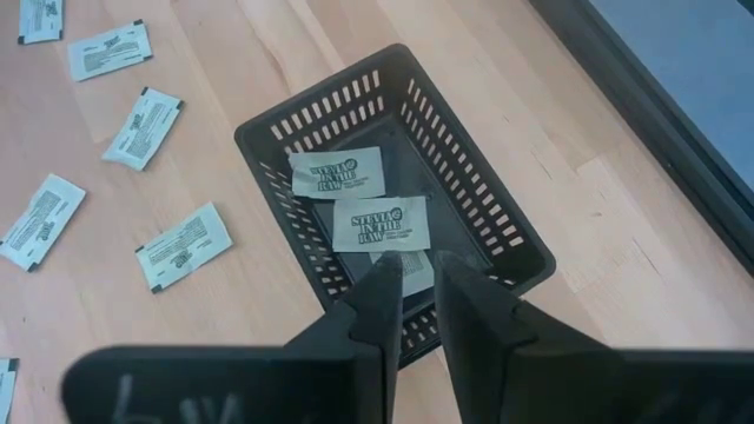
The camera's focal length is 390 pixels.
(1) Could you estimate how far the black slatted bin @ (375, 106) is from the fingertips of the gripper?
Options: 0.10 metres | 0.06 metres | 0.17 metres
Solution: 0.17 metres
